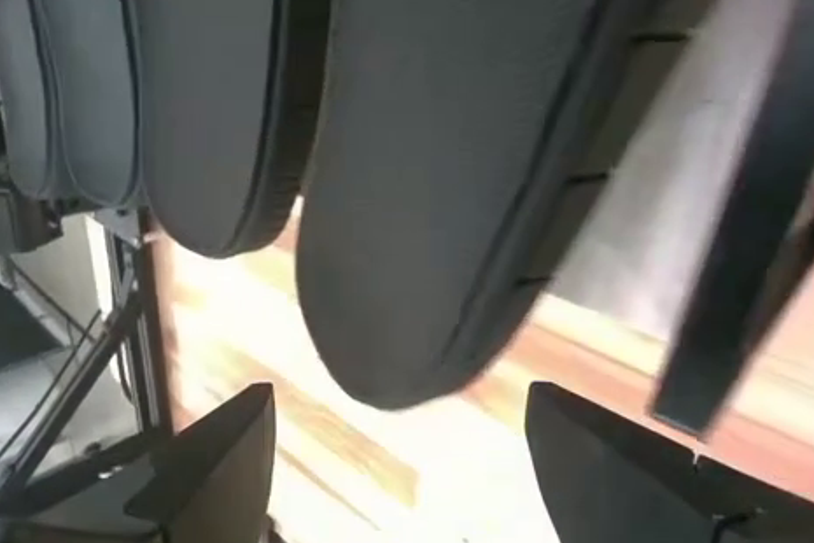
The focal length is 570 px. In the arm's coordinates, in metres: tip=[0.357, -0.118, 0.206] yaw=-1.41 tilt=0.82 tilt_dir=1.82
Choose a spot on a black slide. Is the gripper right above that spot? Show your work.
Black slide: pixel (231, 41)
Where the gripper would land: (739, 209)
Error right in the image ≈ -0.103 m
Error up in the image ≈ 0.064 m
Image right, in the arm's axes = (cos(yaw), sin(yaw)) = (cos(-1.41), sin(-1.41)) = (0.160, -0.987)
Image up, in the arm's axes = (-sin(yaw), cos(yaw)) = (0.987, 0.160)
Move = error right × image right + error up × image up = -0.103 × (0.160, -0.987) + 0.064 × (0.987, 0.160) = (0.047, 0.112) m
New position = tip + move = (0.357, -0.118) + (0.047, 0.112) = (0.404, -0.006) m
Distance to move = √(0.047² + 0.112²) = 0.121 m
Lined up (within 0.02 m)? 0.121 ≥ 0.02, so no
